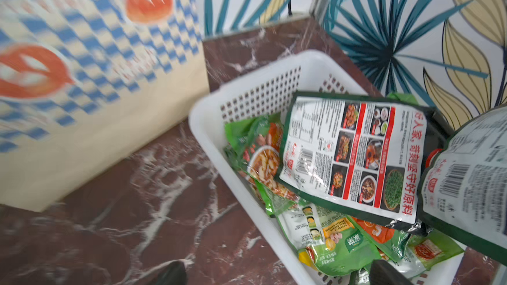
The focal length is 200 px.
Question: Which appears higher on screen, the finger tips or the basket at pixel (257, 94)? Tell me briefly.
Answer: In the shot, the basket at pixel (257, 94) appears higher than the finger tips.

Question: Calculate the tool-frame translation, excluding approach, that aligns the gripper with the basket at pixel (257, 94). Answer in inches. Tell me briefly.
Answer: You'd move 1.2 inches to the left and 1.3 inches up.

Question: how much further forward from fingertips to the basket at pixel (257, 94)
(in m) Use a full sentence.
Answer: Measured along the approach axis, the fingertips are short of the basket at pixel (257, 94) by 0.254 metres.

